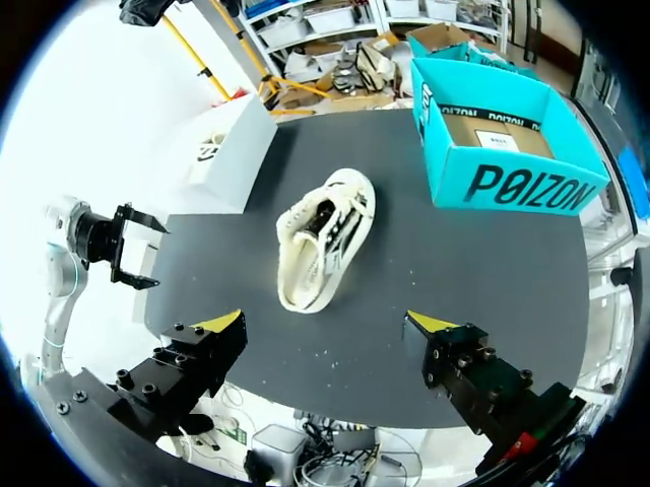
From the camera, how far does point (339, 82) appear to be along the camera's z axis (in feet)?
4.668

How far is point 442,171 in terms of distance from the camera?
10.20 inches

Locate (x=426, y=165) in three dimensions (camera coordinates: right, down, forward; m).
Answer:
(0.197, -0.150, 0.375)

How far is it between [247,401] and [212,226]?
3.750 feet

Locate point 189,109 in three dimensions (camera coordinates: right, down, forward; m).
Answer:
(-1.182, -1.141, 1.304)

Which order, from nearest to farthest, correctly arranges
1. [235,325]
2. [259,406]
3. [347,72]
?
1. [235,325]
2. [259,406]
3. [347,72]

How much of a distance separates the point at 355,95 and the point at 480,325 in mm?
1820

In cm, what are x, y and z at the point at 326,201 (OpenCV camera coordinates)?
(0.0, -6.4, 34.1)

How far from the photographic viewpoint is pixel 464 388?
48 millimetres

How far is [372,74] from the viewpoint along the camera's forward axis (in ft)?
4.024

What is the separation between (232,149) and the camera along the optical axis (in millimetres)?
409

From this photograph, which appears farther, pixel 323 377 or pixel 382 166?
pixel 382 166

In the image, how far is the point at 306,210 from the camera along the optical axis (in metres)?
0.326

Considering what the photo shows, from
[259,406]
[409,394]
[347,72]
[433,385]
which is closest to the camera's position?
[433,385]

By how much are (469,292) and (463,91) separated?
17.10 inches

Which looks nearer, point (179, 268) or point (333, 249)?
point (333, 249)

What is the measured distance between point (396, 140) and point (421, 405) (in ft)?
1.684

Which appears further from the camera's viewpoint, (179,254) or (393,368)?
(179,254)

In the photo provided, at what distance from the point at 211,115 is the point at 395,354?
2.464 feet

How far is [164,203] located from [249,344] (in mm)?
474

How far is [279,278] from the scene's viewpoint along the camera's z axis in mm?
329

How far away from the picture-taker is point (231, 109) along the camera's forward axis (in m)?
0.482

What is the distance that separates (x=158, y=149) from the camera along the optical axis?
46.40 inches
